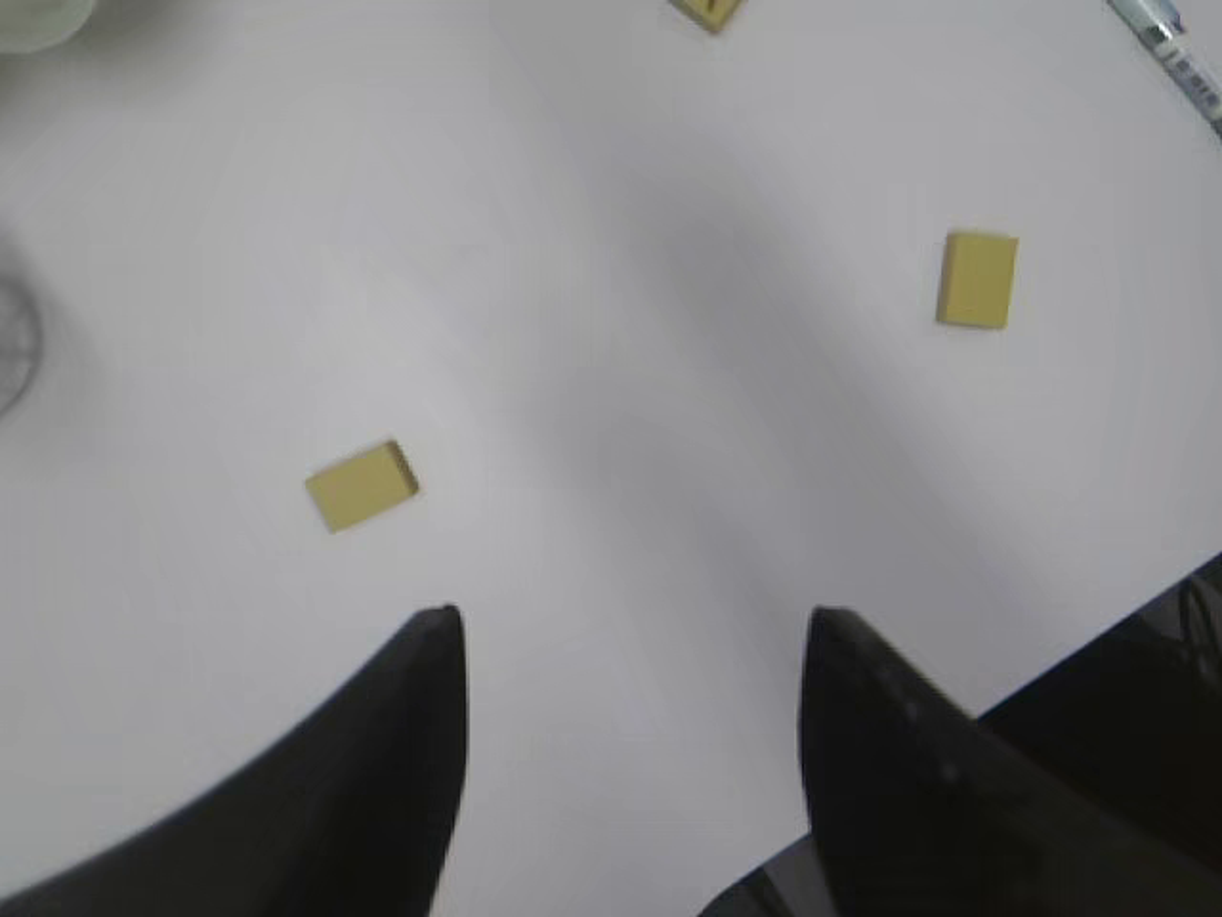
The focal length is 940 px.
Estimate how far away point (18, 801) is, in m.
0.35
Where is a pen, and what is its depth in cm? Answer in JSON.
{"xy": [1190, 67], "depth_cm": 32.6}
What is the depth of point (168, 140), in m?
0.33
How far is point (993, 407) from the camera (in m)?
0.34
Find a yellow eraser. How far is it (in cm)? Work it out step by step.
Position in the image: (358, 488)
Endpoints: (319, 508), (408, 463)
Size in the image = √((408 − 319)² + (508 − 463)²) = 100 px
Physical size ≈ 3.4 cm
Distance from the camera = focal length × physical size ÷ size in the image = 940 × 3.4 ÷ 100 = 32.0 cm
